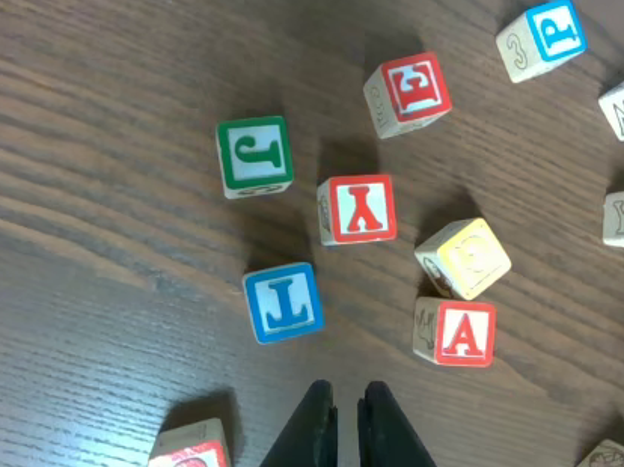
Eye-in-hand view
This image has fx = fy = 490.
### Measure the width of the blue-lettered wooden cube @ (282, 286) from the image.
approximately 3.1 centimeters

